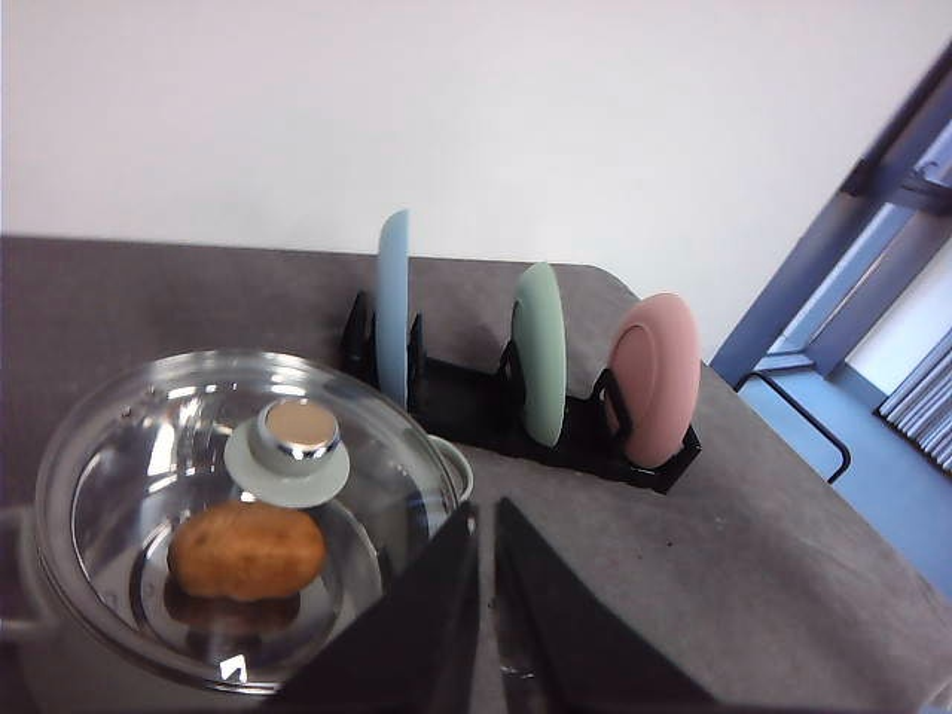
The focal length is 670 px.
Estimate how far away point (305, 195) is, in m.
0.857
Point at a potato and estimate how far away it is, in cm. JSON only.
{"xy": [240, 551], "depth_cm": 41.9}
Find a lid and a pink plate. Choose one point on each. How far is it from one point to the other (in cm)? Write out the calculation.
Lid: pixel (137, 461), depth ≈ 42.5 cm
Pink plate: pixel (656, 353), depth ≈ 71.7 cm
Difference across the image ≈ 40.1 cm
Depth difference = 71.7 − 42.5 = 29.2 cm
Distance = √(difference across the image² + depth difference²) = √(40.1² + 29.2²) = 49.6 cm
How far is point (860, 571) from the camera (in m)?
0.853
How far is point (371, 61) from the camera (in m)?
0.780
